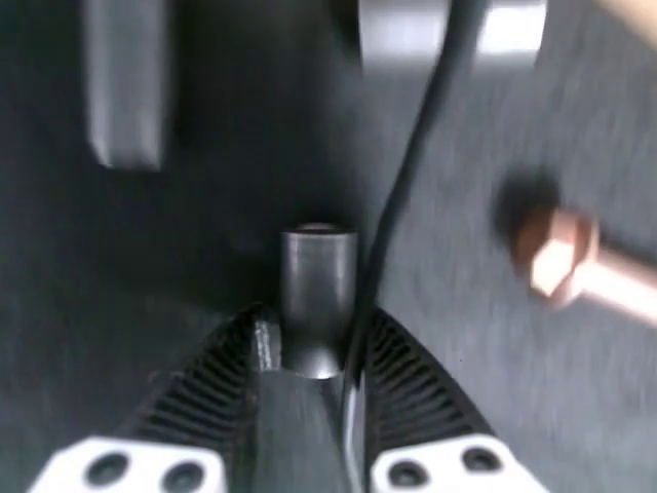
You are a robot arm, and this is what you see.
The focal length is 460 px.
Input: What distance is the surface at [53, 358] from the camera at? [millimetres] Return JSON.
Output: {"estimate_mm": 150}
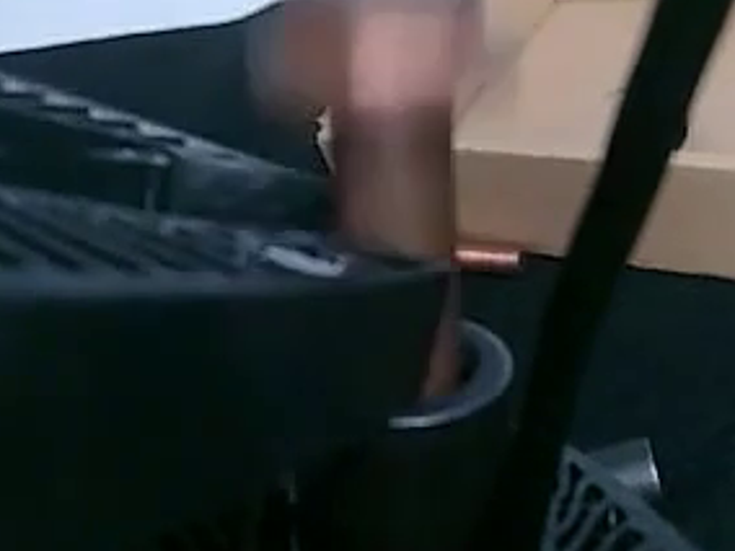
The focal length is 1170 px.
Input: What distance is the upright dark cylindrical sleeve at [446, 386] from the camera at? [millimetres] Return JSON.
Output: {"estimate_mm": 107}
